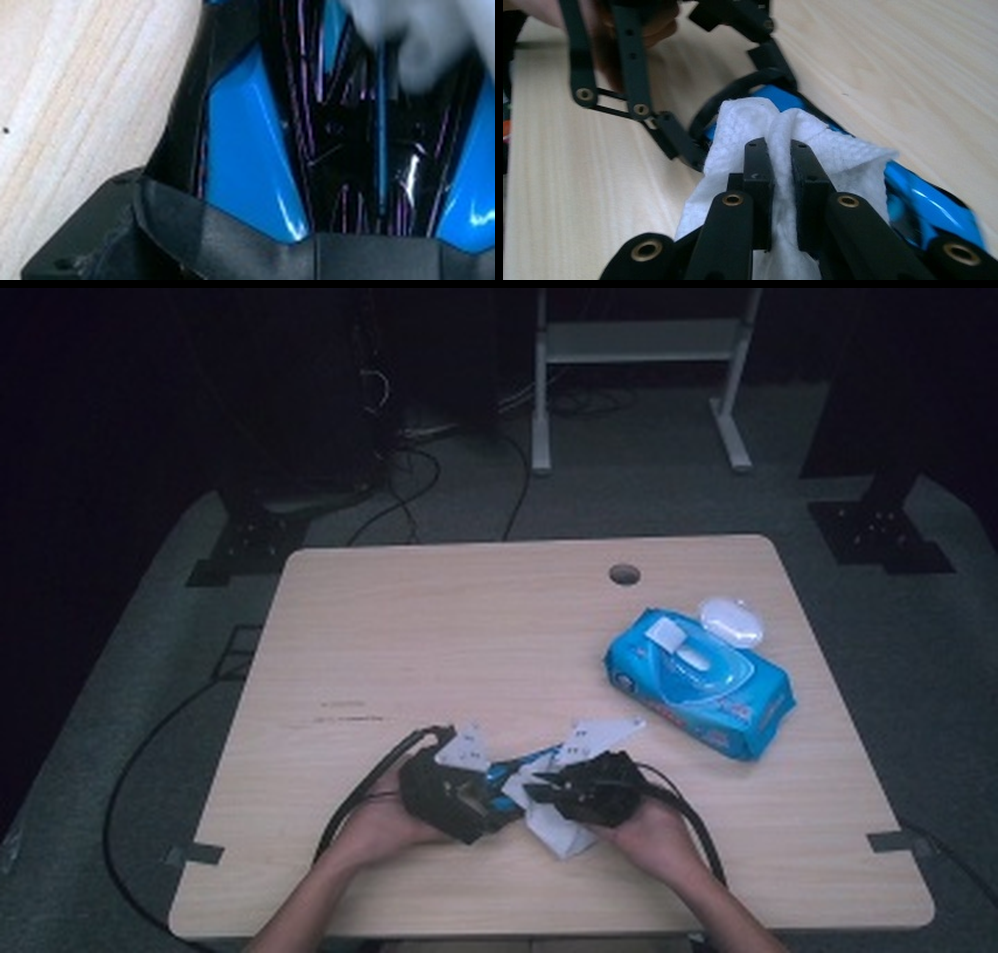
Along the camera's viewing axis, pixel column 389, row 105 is 0.076 m out.
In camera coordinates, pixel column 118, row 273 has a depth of 0.072 m.
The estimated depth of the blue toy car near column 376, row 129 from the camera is 0.076 m.
